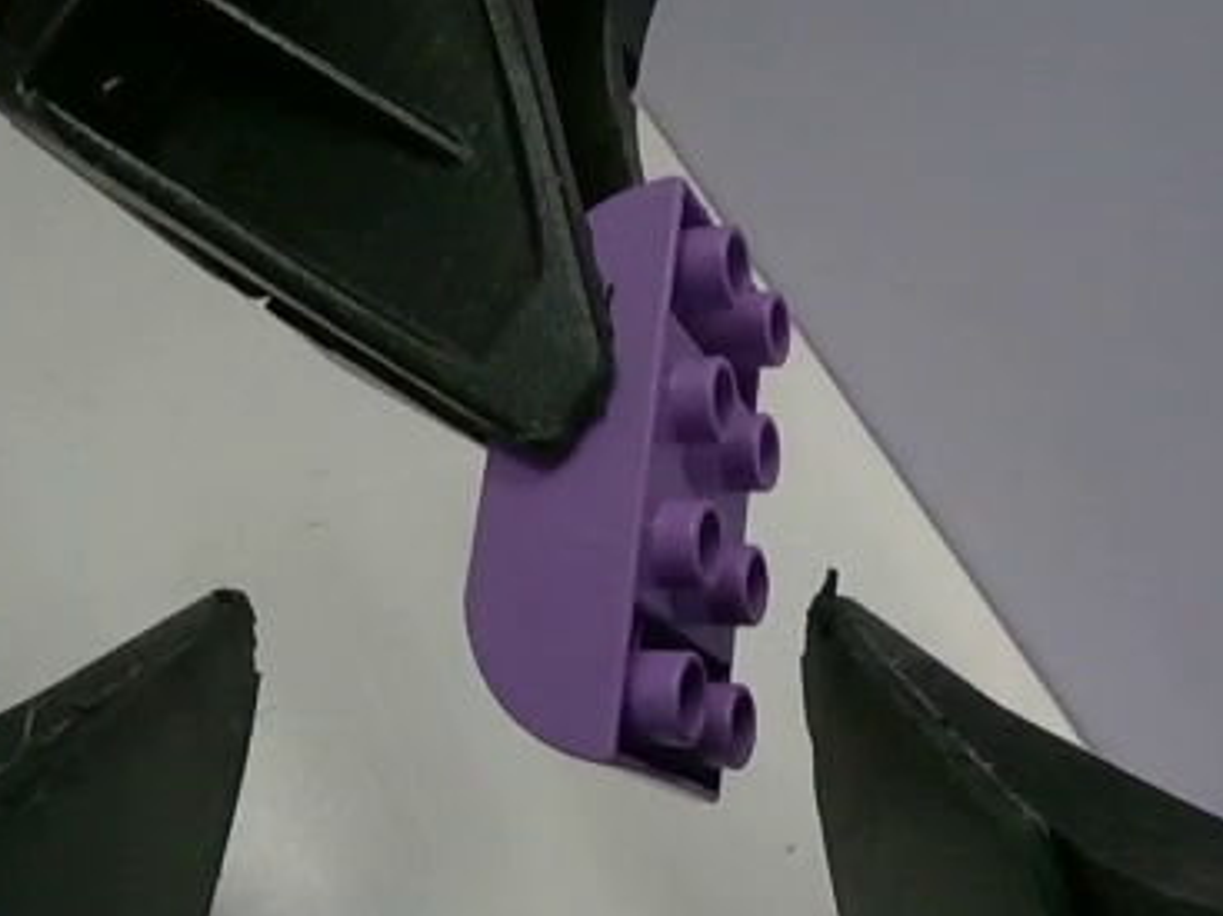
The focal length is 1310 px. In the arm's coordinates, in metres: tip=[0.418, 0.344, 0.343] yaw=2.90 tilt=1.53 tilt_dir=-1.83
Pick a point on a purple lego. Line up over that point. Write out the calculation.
Purple lego: at (651, 504)
Spot straight below the gripper: (523, 625)
Offset right in the picture: about 0.008 m
Offset up in the picture: about -0.001 m
Picture right, in the arm's axes = (cos(yaw), sin(yaw)) = (cos(2.90), sin(2.90)) = (-0.971, 0.239)
Picture up, in the arm's axes = (-sin(yaw), cos(yaw)) = (-0.239, -0.971)
Move = offset right * picture right + offset up * picture up = 0.008 * (-0.971, 0.239) + (-0.001) * (-0.239, -0.971) = (-0.008, 0.003) m
New position = tip + move = (0.418, 0.344) + (-0.008, 0.003) = (0.410, 0.347) m
Length of the move = sqrt((-0.008)^2 + 0.003^2) = 0.009 m
Lined up already (within 0.02 m)? 0.009 < 0.02, so yes
